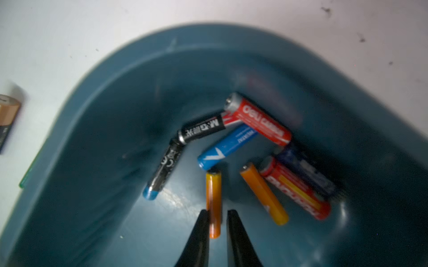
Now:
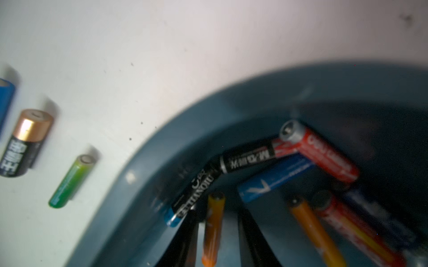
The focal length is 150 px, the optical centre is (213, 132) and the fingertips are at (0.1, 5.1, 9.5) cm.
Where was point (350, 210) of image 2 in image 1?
[287, 169]
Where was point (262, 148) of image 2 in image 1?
[213, 117]
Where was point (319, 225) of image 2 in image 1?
[265, 185]
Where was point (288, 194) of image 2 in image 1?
[241, 160]
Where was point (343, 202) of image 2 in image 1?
[281, 163]
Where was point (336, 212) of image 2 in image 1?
[275, 171]
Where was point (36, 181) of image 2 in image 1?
[6, 166]
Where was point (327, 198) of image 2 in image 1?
[269, 161]
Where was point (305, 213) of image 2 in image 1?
[254, 176]
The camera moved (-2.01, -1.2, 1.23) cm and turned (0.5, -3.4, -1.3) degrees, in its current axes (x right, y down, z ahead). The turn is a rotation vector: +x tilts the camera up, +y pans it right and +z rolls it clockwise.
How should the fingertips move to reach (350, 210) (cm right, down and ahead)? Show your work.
Match in image 1: (287, 169)
Lens distortion: small
With the camera's turn undone = (287, 169) rotated by (-0.5, 3.4, 1.3) degrees = (298, 173)
Parallax in x = 298 - 350 = -52 px
Pixels from centre = 298 - 213 = 85 px
Depth = (focal length * move right - pixels from centre * move ahead) / parallax = (150 * (-2.01) - 85 * 1.23) / (-52) = (-301.5 - 104.55) / (-52) = -406.05 / (-52) = 7.8 cm
Right of the camera ~ 7.1 cm
Down from the camera ~ 3.8 cm
From the fingertips = (right, down, depth) - fingertips = (7.1, 3.8, 7.8) - (0.1, 5.1, 9.5) = (7.0, -1.3, -1.7) cm
Between the fingers? no
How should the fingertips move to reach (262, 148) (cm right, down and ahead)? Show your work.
Match in image 1: (213, 117)
Lens distortion: small
With the camera's turn undone = (213, 117) rotated by (-0.5, 3.4, 1.3) degrees = (222, 118)
Parallax in x = 222 - 262 = -40 px
Pixels from centre = 222 - 213 = 9 px
Depth = (focal length * move right - pixels from centre * move ahead) / parallax = (150 * (-2.01) - 9 * 1.23) / (-40) = (-301.5 - 11.07) / (-40) = -312.57 / (-40) = 7.8 cm
Right of the camera = (x - centre x) * depth / focal length = (262 - 213) * 7.8 / 150 = 2.5 cm
Down from the camera = (y - centre y) * depth / focal length = (148 - 132) * 7.8 / 150 = 0.8 cm
From the fingertips = (right, down, depth) - fingertips = (2.5, 0.8, 7.8) - (0.1, 5.1, 9.5) = (2.4, -4.3, -1.7) cm
Between the fingers? no
